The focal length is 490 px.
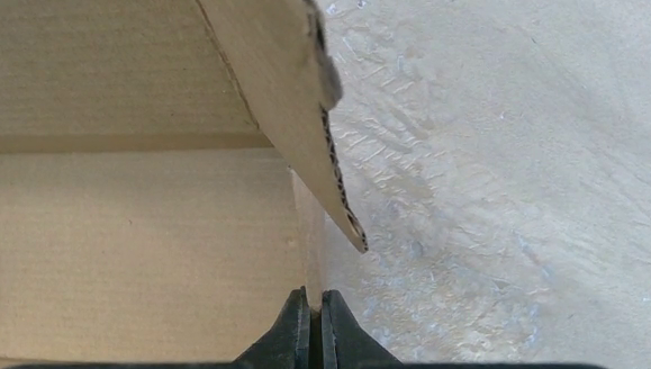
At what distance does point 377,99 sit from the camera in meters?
0.222

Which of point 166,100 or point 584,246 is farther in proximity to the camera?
point 584,246

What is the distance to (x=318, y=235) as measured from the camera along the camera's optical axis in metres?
0.199

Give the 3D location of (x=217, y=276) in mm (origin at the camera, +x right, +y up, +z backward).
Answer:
(-41, -35, -183)

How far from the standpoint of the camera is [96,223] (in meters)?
0.185

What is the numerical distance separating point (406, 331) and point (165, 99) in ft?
0.457

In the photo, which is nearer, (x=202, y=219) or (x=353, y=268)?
(x=202, y=219)

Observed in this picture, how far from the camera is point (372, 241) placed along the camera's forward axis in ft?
0.710

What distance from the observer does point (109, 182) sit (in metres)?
0.183

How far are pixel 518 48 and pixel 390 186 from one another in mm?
86

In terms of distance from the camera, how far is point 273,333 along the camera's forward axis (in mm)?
103

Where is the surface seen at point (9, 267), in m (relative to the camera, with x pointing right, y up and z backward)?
(-0.125, -0.033, -0.190)

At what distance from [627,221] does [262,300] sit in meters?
0.164

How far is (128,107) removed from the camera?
150 mm

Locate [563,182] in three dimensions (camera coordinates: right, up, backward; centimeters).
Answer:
(10.7, 0.1, -21.8)

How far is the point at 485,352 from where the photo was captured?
0.694 ft

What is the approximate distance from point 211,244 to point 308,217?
38 mm

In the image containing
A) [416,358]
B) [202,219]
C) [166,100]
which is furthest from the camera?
[416,358]

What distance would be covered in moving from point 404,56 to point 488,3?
0.046 meters

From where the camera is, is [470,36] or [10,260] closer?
[10,260]

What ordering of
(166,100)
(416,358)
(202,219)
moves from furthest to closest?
(416,358) → (202,219) → (166,100)

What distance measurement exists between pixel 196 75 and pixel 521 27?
15.7 centimetres

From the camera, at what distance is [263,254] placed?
0.181 m
